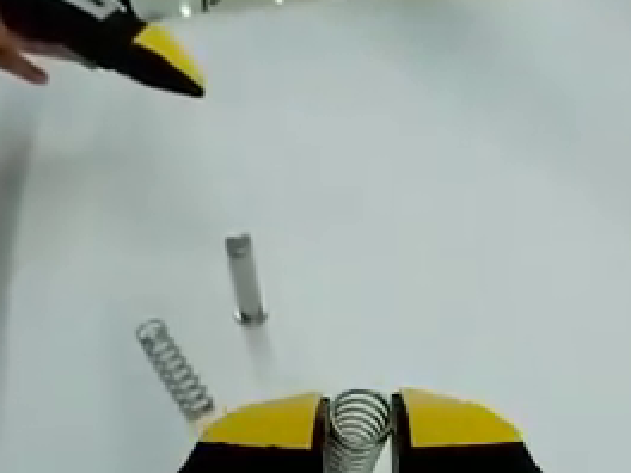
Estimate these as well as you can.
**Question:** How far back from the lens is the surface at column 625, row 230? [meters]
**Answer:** Around 0.295 m.

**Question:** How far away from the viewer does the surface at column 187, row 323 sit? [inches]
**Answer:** About 9.9 in from the camera.

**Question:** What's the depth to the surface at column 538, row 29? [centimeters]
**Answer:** I'd estimate 49.9 cm.

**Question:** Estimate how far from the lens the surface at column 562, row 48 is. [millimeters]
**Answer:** 471 mm from the camera.

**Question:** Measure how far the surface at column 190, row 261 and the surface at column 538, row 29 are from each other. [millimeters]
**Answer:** About 461 mm apart.

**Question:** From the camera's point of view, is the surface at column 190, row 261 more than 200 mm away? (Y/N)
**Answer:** Y.

